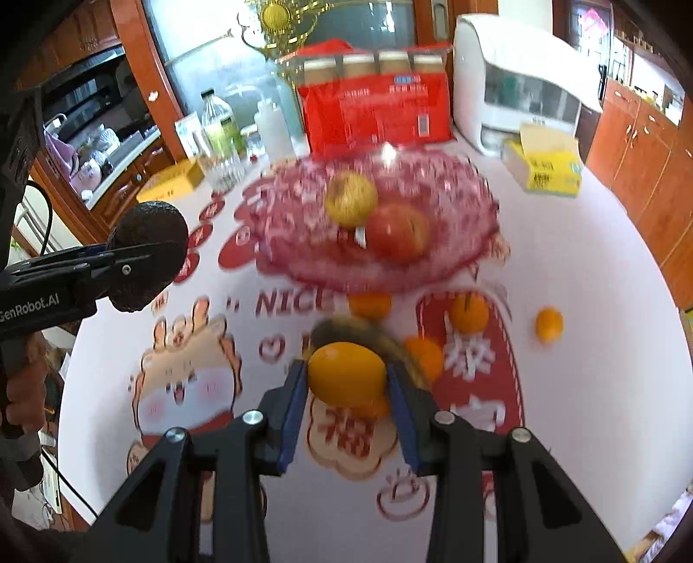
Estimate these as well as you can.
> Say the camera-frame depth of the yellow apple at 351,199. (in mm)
290 mm
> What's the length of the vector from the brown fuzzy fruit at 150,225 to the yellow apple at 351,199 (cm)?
22.3 cm
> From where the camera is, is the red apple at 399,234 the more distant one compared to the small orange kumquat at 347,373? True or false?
true
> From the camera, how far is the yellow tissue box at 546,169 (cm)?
30.6 cm
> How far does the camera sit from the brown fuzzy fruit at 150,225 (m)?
0.113 m
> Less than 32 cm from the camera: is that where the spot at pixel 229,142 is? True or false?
false
